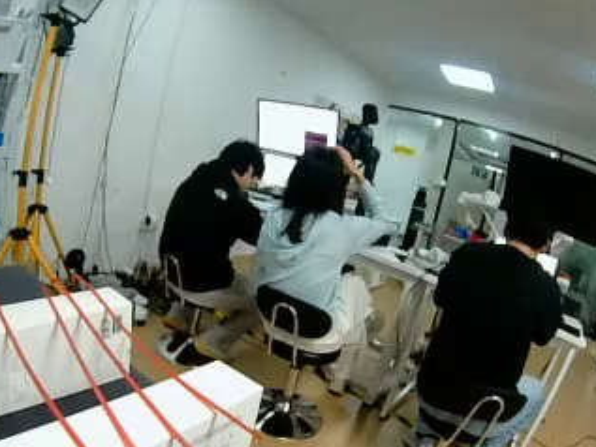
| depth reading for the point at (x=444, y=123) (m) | 5.55 |
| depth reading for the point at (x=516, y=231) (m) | 1.26 |
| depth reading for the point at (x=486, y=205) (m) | 2.72 |
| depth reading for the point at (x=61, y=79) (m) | 1.97 |
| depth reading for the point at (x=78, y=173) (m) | 2.34 |
